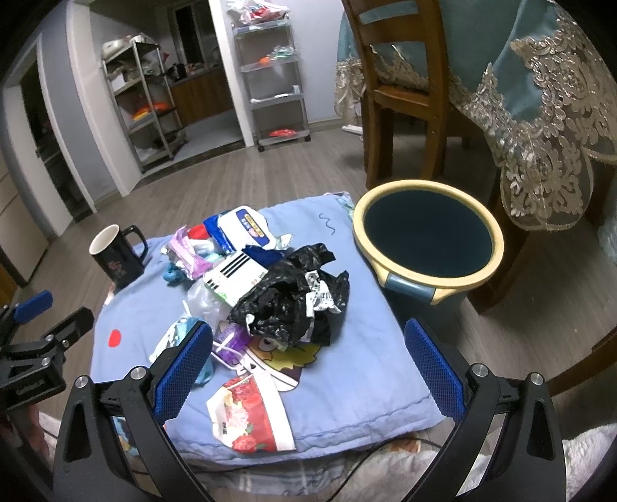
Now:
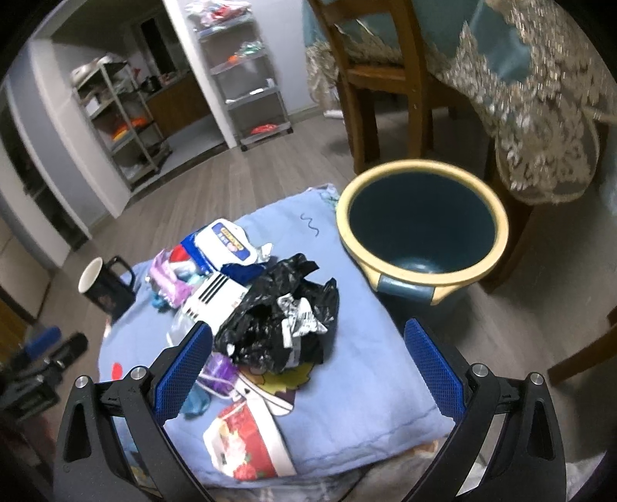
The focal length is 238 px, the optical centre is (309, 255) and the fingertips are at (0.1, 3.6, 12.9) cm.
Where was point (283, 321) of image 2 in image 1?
[308, 294]
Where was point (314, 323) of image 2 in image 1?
[331, 302]
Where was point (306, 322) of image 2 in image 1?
[324, 300]
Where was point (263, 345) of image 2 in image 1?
[280, 319]
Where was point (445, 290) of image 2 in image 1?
[444, 292]
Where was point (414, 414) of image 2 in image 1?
[410, 400]
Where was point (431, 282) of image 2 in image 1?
[433, 284]
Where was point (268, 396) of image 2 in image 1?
[274, 372]
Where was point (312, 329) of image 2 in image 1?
[330, 307]
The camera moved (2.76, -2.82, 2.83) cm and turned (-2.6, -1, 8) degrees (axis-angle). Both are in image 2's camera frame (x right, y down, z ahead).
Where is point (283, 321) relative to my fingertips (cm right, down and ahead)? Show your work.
In image 1: (308, 294)
Lens distortion: small
Without the rotation = (308, 294) rotated by (2.6, 1, -8) degrees = (317, 283)
Disparity in y = 283 - 321 = -38 px
Pixels from centre = 283 - 255 = 28 px
Depth = (focal length × move down - pixels from centre × move ahead) / disparity = (238 × (-2.82) - 28 × 2.83) / (-38) = (-671.16 - 79.24) / (-38) = -750.4 / (-38) = 19.7 cm
Right of the camera ≈ -2.2 cm
Down from the camera ≈ 5.7 cm
From the fingertips = (right, down, depth) - fingertips = (-2.2, 5.7, 19.7) - (0.1, 3.6, 12.9) = (-2.3, 2.1, 6.8) cm
Between the fingers? no
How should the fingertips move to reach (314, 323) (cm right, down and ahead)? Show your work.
In image 1: (331, 302)
Lens distortion: small
Without the rotation = (331, 302) rotated by (2.6, 1, -8) degrees = (341, 287)
Disparity in y = 287 - 323 = -36 px
Pixels from centre = 287 - 255 = 32 px
Depth = (focal length × move down - pixels from centre × move ahead) / disparity = (238 × (-2.82) - 32 × 2.83) / (-36) = (-671.16 - 90.56) / (-36) = -761.72 / (-36) = 21.2 cm
Right of the camera ≈ 0.4 cm
Down from the camera ≈ 6.3 cm
From the fingertips = (right, down, depth) - fingertips = (0.4, 6.3, 21.2) - (0.1, 3.6, 12.9) = (0.3, 2.7, 8.3) cm
Between the fingers? no
